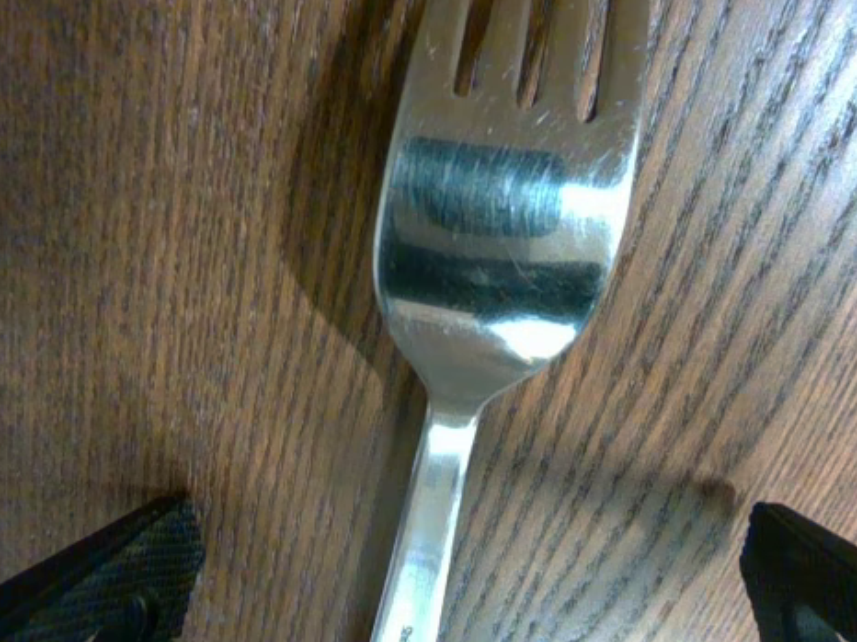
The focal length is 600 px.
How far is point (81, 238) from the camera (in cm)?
8.0
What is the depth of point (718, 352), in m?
0.09
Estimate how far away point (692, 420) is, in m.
0.09
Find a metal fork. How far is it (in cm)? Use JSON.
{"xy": [510, 175], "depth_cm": 6.5}
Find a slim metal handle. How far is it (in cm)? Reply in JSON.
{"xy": [420, 567], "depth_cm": 9.5}
